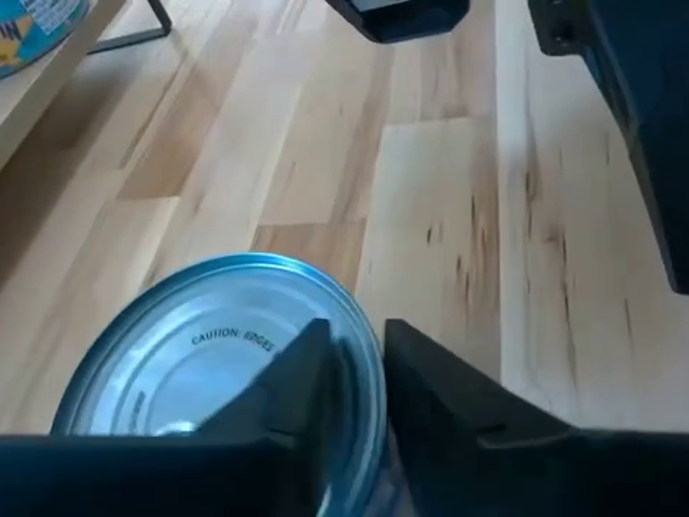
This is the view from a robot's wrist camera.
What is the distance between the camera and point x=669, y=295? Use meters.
0.127 meters
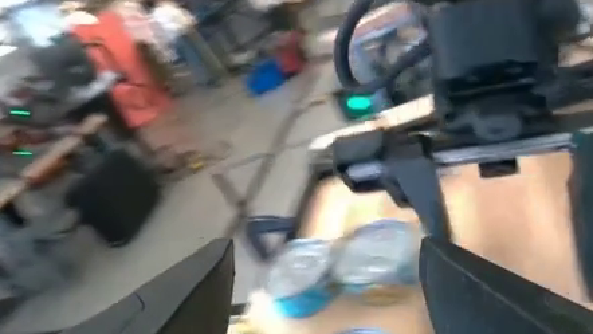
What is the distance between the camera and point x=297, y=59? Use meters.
4.976 meters
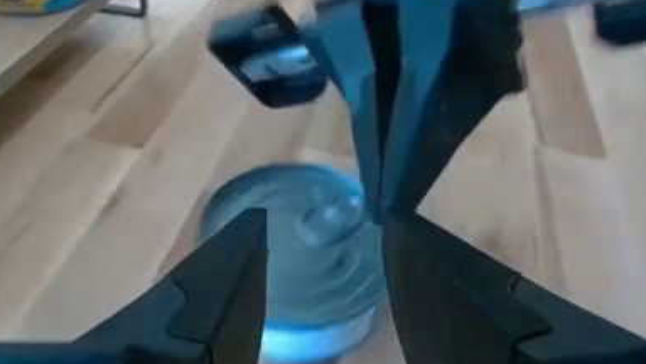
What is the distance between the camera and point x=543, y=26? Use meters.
0.458 meters
